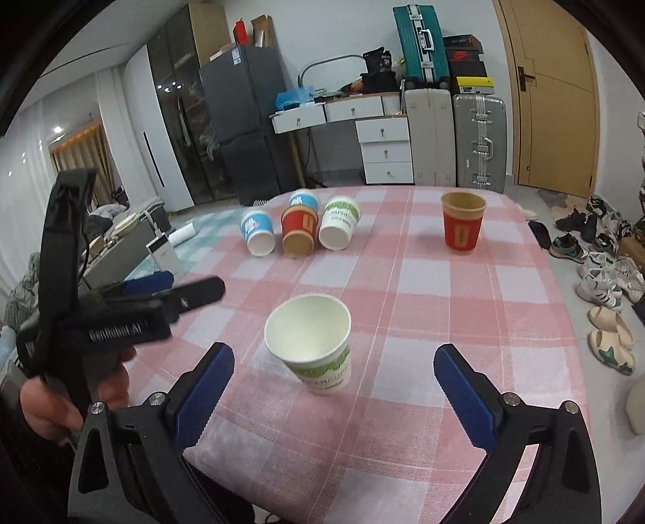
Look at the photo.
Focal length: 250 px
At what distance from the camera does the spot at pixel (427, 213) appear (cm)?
approximately 48.6 centimeters
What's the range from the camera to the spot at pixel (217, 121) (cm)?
approximately 165.2 centimeters
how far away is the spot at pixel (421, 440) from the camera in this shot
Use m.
approximately 0.176 meters
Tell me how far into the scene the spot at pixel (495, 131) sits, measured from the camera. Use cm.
approximately 108.9 centimeters
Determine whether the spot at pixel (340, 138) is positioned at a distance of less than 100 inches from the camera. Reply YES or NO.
YES
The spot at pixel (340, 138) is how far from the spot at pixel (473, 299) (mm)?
approximately 2130 millimeters
